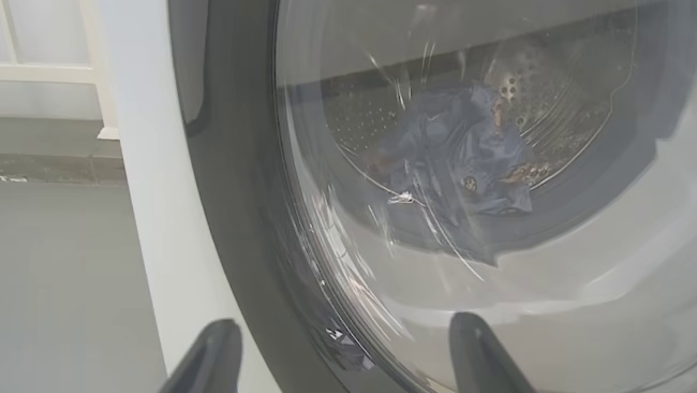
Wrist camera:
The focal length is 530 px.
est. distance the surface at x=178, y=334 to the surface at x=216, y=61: 27.8 cm
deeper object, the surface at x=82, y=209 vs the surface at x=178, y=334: the surface at x=82, y=209
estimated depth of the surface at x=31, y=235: 109.7 cm
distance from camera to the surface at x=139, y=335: 82.2 cm
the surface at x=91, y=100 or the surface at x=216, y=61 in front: the surface at x=216, y=61
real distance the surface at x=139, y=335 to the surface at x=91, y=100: 80.8 cm
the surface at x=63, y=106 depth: 141.2 cm
